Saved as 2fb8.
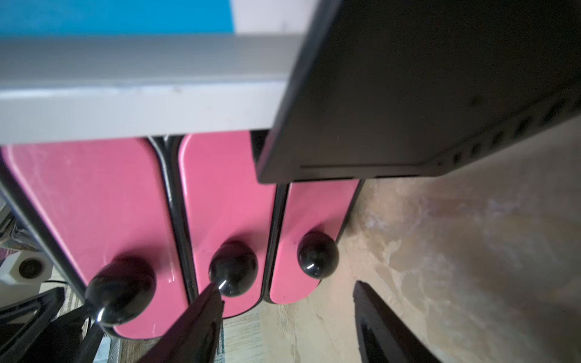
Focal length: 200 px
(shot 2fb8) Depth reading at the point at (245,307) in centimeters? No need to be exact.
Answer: 18 cm
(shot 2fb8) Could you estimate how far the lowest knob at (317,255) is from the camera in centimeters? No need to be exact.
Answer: 14 cm
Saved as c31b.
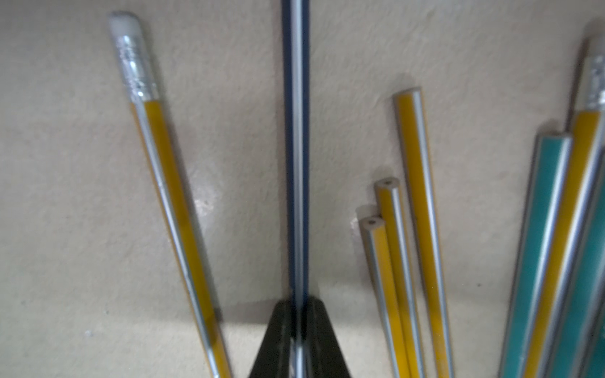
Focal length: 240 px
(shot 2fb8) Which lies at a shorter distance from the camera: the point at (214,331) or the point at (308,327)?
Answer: The point at (214,331)
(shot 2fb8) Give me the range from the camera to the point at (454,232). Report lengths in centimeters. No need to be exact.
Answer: 9 cm
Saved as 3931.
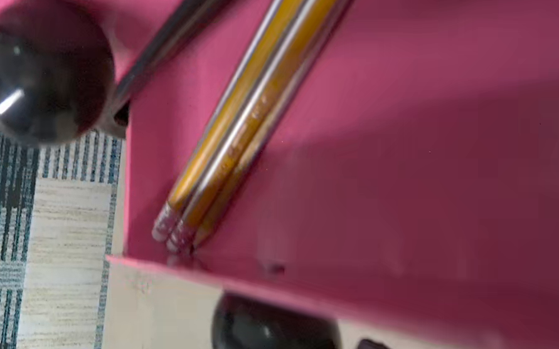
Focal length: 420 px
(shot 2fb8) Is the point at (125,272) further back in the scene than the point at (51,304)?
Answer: No
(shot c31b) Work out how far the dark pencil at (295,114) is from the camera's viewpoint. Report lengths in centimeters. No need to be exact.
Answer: 6 cm
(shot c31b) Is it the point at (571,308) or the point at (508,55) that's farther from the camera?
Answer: The point at (571,308)
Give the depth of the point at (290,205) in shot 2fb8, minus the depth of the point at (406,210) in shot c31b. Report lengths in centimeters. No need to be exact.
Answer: 6 cm
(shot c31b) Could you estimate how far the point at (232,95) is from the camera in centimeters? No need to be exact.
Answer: 6 cm
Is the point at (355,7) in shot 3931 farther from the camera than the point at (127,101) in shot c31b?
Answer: Yes
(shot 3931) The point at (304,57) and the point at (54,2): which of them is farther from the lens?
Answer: The point at (304,57)
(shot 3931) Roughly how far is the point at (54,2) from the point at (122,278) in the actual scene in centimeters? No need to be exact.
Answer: 46 cm
